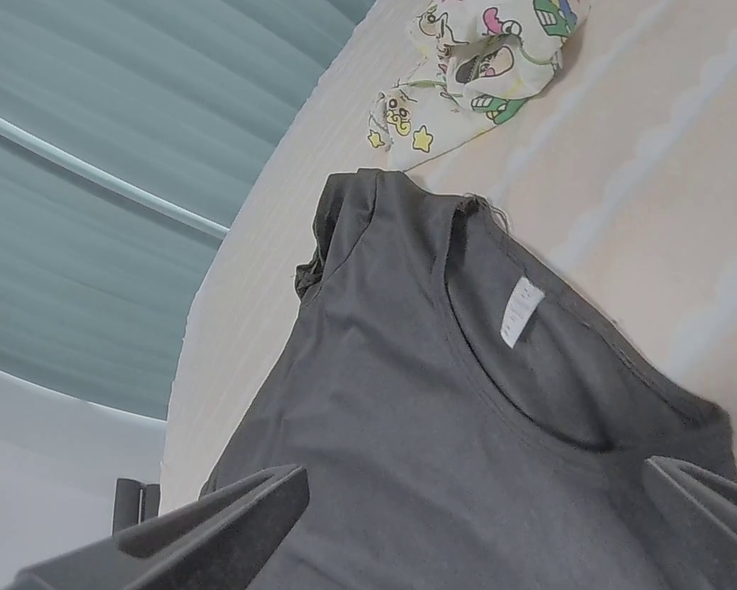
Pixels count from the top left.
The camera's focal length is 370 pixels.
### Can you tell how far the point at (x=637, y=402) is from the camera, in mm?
Its depth is about 112 millimetres.

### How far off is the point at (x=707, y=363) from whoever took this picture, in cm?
The depth is 9.6 centimetres.

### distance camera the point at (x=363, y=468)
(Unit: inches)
Roughly 9.1 inches from the viewpoint.

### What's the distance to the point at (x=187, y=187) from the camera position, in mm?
Roughly 1566 millimetres from the viewpoint.

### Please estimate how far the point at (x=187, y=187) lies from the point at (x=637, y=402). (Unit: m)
Best guess: 1.788 metres.

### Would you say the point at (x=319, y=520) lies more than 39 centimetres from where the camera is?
no

